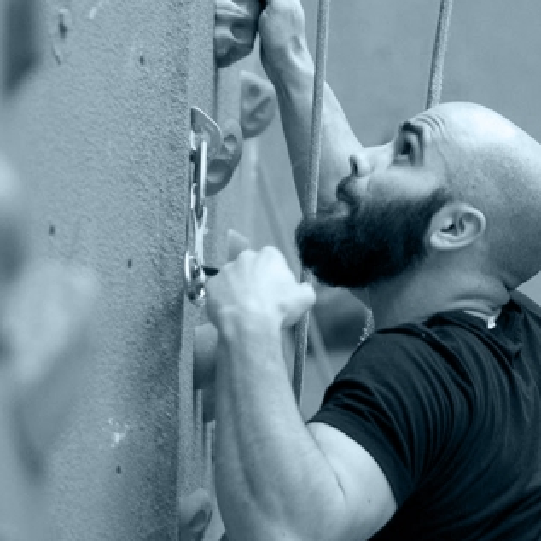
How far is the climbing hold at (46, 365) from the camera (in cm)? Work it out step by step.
Endpoints: (68, 262), (34, 470)
Actual size: about 12.8 cm
Apparent size = sqrt((68 - 34)^2 + (470 - 262)^2) = 211 px
Focal length: about 1710 px
Distance = focal length * actual size / apparent size = 1710 * 12.8 / 211 = 103.7 cm
